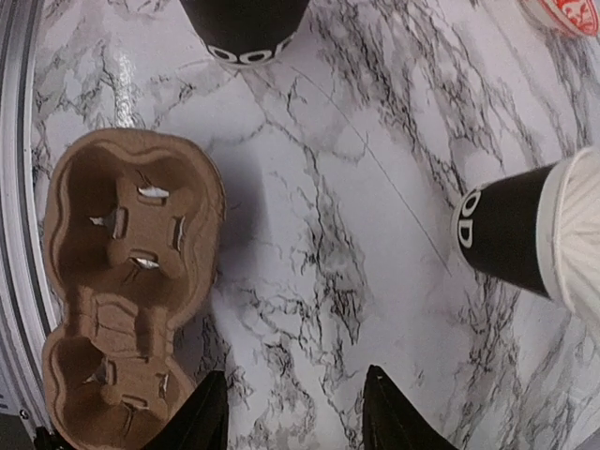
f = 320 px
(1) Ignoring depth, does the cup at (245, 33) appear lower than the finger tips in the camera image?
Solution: no
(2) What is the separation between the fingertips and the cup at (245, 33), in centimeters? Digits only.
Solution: 16.0
